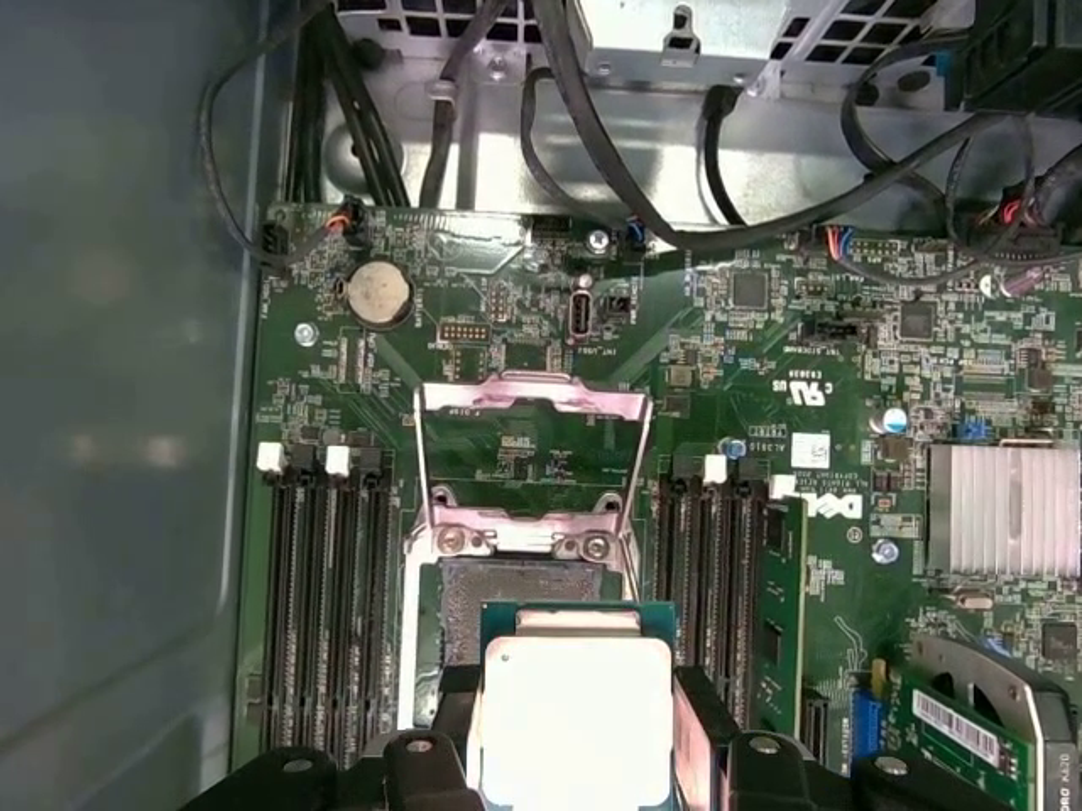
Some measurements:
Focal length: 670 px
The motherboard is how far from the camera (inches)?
8.8
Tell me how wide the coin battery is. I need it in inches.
0.8
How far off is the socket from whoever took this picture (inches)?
8.4
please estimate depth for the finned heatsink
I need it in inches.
8.3
